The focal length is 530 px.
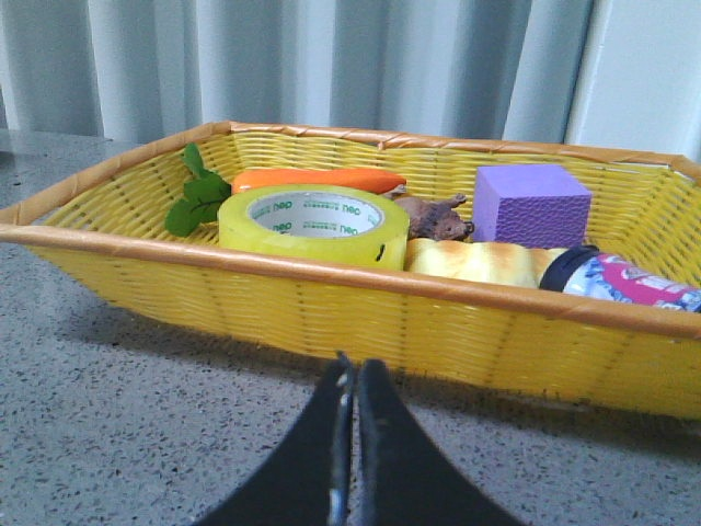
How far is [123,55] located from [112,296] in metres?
0.498

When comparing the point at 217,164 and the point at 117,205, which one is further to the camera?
the point at 217,164

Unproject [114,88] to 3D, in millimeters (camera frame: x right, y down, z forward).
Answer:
(-304, -206, 683)

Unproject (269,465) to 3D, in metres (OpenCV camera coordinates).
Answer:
(-0.012, 0.030, 0.075)

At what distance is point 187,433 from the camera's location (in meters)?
0.221

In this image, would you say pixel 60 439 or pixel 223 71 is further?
pixel 223 71

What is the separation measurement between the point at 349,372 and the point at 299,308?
131mm

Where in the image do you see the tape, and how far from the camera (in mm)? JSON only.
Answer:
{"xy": [314, 225], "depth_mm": 360}

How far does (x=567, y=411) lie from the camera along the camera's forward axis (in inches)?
9.68

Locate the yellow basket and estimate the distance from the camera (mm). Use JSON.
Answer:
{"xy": [330, 297], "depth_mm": 222}

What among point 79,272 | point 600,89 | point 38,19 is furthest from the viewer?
point 38,19

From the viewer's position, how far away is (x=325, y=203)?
0.355 metres

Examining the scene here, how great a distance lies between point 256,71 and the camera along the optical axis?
2.206 ft

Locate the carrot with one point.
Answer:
(319, 179)

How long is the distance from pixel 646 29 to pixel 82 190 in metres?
0.568

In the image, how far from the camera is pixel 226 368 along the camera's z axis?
262 mm

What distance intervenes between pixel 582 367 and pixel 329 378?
0.149 m

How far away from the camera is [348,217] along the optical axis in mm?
350

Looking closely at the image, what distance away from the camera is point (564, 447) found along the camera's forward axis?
8.86 inches

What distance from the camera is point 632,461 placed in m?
0.219
